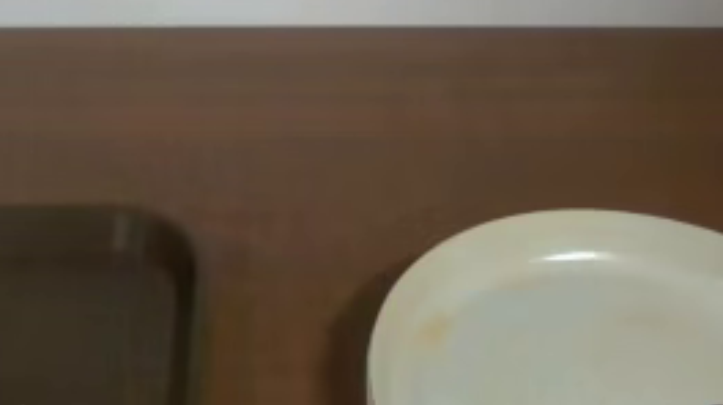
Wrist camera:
### How do point 294,83 and point 718,373 compare, which is closer to the camera?
point 718,373

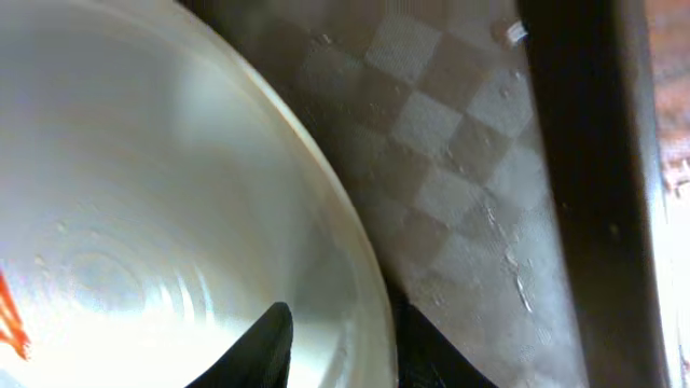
### How do the tray at 464,184 and point 138,292 compare, which is closer to the camera?
tray at 464,184

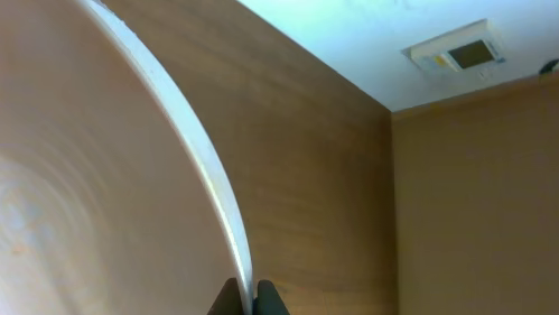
### How do point 437,307 and point 279,150 compare, which is closer to the camera?
point 279,150

